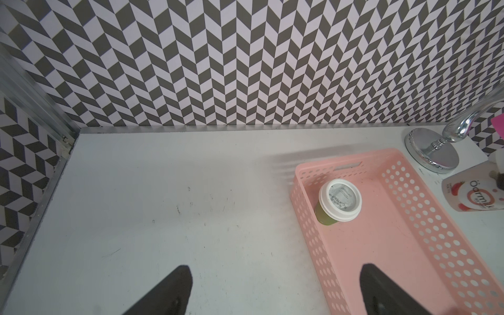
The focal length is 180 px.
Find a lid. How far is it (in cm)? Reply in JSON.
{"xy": [340, 198], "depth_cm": 31.1}
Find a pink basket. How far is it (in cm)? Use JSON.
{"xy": [403, 234], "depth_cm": 37.2}
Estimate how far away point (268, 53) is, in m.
0.348
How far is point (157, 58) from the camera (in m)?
0.320
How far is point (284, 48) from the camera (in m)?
0.347
